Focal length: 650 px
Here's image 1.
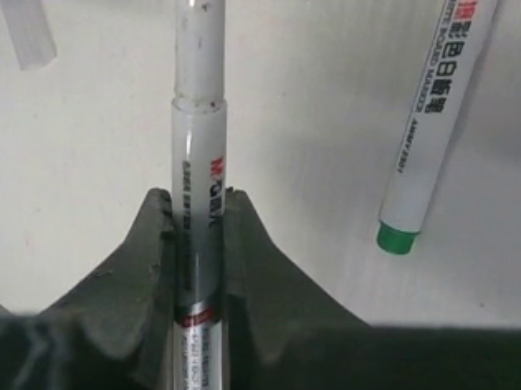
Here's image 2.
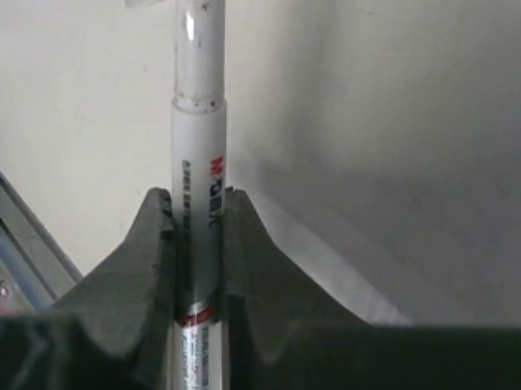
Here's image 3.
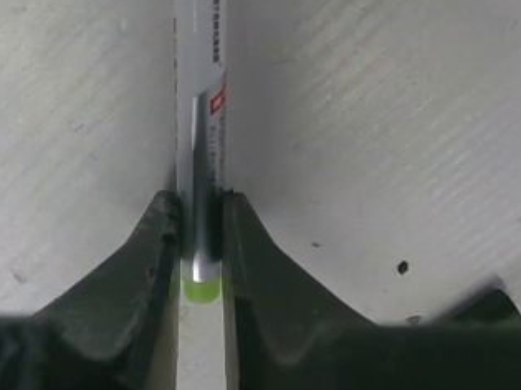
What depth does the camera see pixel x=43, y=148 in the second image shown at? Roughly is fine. 26 centimetres
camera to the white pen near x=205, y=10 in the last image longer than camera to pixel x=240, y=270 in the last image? yep
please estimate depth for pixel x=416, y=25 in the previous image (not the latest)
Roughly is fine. 11 centimetres
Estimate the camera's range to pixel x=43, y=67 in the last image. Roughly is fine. 13 centimetres
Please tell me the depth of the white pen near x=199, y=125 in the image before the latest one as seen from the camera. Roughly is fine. 11 centimetres
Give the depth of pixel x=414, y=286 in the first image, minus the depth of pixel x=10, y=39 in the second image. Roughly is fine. -8 centimetres
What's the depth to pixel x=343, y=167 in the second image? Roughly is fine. 13 centimetres
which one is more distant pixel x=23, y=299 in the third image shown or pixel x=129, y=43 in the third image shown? pixel x=23, y=299 in the third image shown
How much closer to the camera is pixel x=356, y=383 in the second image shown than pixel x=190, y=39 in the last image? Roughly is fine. 9 centimetres
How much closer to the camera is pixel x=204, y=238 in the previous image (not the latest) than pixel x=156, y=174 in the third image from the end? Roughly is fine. 10 centimetres
